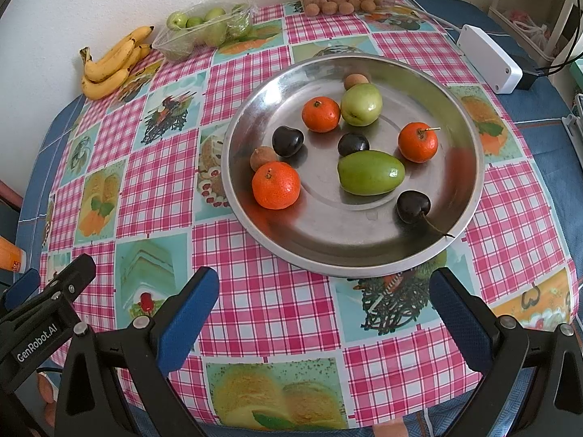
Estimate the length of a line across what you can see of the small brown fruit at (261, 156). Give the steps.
Physical span ≈ 2.5 cm
Edges: (250, 162), (274, 150)
Span in the image = √((274 − 250)² + (162 − 150)²) = 27 px
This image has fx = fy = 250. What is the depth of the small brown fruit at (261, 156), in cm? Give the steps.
Distance from the camera = focal length × physical span ÷ span in the image = 250 × 2.5 ÷ 27 = 23.1 cm
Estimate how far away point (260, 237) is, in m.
0.174
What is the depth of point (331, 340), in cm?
16.9
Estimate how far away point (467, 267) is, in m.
0.179
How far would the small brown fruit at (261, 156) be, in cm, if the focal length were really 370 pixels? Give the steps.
Distance from the camera = focal length × physical span ÷ span in the image = 370 × 2.5 ÷ 27 = 34.3 cm
